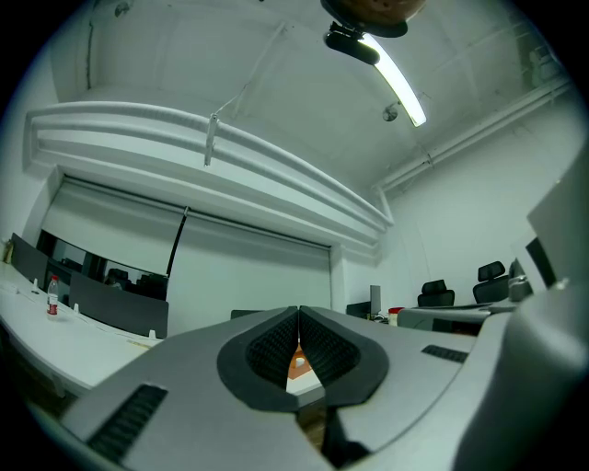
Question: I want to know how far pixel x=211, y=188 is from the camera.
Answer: ~1.13 m.

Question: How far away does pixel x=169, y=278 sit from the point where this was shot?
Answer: ~0.89 m.

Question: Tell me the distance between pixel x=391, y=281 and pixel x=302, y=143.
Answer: ~2.74 m.

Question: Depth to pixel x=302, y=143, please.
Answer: ~2.00 m.

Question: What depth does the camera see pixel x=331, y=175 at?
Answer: ~2.18 m.

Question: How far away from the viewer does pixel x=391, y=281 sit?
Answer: ~2.02 m.

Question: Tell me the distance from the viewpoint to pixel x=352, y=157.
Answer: ~2.17 m.

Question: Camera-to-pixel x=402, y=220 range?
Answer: ~2.12 m.

